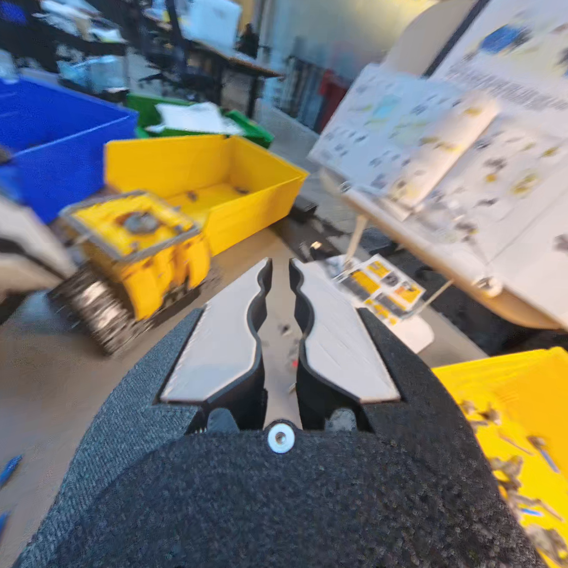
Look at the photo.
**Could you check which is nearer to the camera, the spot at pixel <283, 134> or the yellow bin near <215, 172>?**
The yellow bin near <215, 172>.

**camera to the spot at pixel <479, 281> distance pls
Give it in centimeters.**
~23.3cm.

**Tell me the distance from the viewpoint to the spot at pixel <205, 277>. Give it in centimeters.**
~30.4cm.

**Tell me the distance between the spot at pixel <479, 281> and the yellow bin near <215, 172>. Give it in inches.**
~21.3in.

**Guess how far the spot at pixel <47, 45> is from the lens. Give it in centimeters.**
~193.4cm.

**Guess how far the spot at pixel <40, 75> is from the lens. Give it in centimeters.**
~177.4cm.

